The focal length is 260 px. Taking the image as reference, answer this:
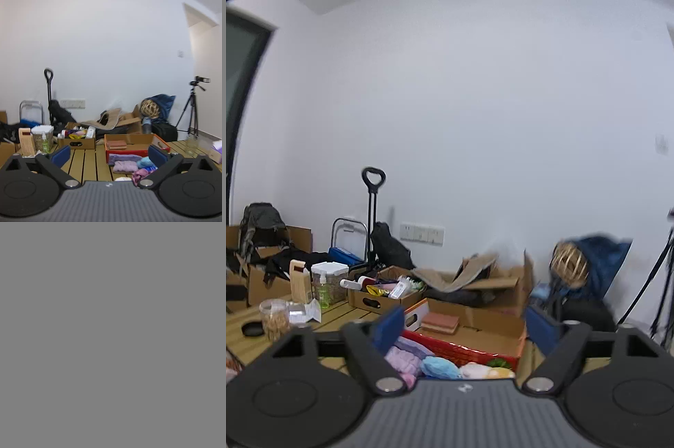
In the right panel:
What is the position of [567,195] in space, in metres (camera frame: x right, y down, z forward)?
(0.580, -0.153, 1.174)

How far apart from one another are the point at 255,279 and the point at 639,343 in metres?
1.40

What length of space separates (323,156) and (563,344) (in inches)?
72.93

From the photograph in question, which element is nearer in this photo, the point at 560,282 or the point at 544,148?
the point at 560,282

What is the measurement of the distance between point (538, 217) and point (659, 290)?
0.81 m

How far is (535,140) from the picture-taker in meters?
1.21

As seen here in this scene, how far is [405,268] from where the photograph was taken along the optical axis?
1182mm

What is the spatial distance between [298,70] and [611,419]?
102.30 inches

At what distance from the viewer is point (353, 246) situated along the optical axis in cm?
153.0

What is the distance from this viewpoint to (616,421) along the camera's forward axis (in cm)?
3.2

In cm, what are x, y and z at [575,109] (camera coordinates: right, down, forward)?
(64.5, -62.5, 114.2)

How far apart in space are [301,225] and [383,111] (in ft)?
3.27

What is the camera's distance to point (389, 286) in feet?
2.87

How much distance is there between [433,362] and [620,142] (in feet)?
4.33

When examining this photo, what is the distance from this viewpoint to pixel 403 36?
1404 millimetres

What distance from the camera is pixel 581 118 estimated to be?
113.5 centimetres

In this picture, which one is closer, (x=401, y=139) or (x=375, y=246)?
(x=375, y=246)

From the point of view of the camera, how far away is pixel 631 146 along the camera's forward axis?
41.64 inches

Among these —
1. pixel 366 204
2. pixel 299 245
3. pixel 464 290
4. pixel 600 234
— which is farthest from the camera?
pixel 299 245

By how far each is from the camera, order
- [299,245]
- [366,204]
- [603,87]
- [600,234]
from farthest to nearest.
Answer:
[299,245] > [366,204] > [603,87] > [600,234]

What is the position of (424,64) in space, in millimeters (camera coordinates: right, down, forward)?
(-171, -999, 1371)

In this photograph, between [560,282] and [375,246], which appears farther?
[375,246]

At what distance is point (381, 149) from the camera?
1466mm
